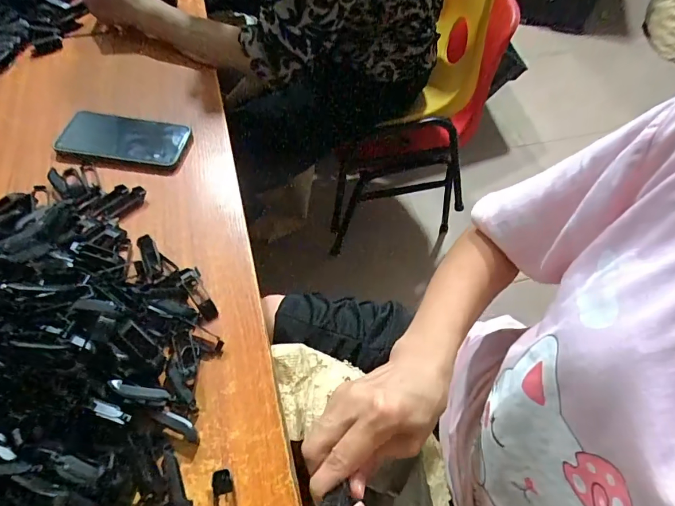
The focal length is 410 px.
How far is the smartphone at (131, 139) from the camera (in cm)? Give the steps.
Edge pixels: (61, 131), (185, 149)
Physical span across the view ≈ 16.9 cm
Span in pixels = √((185 − 61)² + (149 − 131)²) = 125 px
Depth = focal length × physical span ÷ span in pixels = 410 × 16.9 ÷ 125 = 55.4 cm
